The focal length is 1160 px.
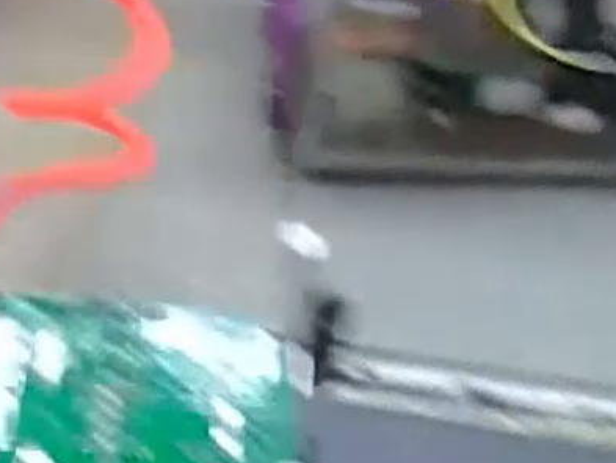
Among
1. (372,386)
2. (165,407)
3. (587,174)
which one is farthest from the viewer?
(587,174)

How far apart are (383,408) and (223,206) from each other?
8.61 inches

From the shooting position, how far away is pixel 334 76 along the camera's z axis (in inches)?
28.98

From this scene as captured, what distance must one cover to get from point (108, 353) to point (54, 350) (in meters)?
0.025

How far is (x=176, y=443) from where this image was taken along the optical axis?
19.95 inches

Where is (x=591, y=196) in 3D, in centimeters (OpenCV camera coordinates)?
(18.2, -2.3, 76.4)

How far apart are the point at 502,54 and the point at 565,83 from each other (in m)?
0.044

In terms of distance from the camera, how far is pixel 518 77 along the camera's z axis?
71.9cm

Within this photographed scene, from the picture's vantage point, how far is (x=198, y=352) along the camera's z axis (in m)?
0.530

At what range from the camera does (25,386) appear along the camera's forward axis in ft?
1.683

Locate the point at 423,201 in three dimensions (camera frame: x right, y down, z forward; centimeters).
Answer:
(7.4, -2.0, 75.8)

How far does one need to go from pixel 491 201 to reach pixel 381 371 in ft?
0.467

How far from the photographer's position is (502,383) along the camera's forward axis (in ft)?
2.279

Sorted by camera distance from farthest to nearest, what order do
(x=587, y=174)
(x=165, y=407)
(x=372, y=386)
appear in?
(x=587, y=174) → (x=372, y=386) → (x=165, y=407)

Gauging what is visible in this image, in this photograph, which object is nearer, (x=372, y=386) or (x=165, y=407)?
(x=165, y=407)

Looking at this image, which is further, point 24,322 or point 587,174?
point 587,174

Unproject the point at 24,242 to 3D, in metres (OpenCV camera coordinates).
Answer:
(-0.211, 0.008, 0.852)

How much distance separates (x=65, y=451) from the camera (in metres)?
0.503

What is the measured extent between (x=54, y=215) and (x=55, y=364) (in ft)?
1.111

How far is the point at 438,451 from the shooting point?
2.169 feet

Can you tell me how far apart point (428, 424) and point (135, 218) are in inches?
11.45

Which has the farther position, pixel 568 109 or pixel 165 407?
pixel 568 109

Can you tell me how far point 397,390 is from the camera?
68.2 centimetres
